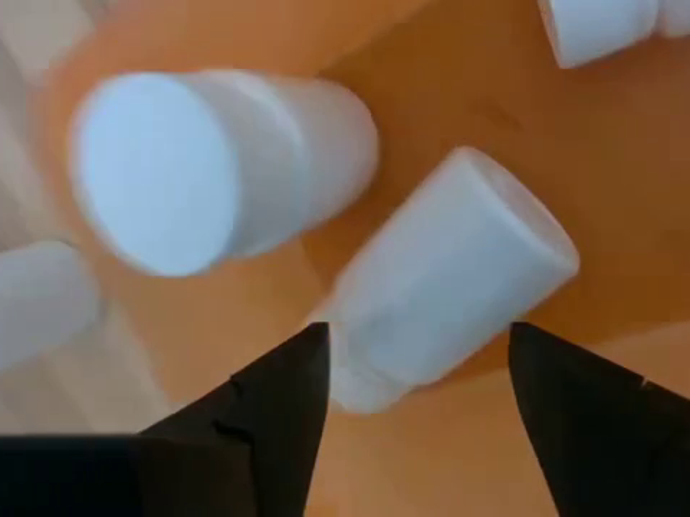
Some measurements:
Please identify which of the point at [631, 161] and the point at [469, 420] is nearest the camera. The point at [631, 161]
which is nearer, the point at [206, 129] or the point at [521, 75] The point at [206, 129]
What's the z-distance of the point at [571, 438] from the camera? I need it in inches. ~3.0 in
If you stretched a string from the point at [206, 129] straight to the point at [631, 161], how long would it be? I need it in inches. ~4.1 in
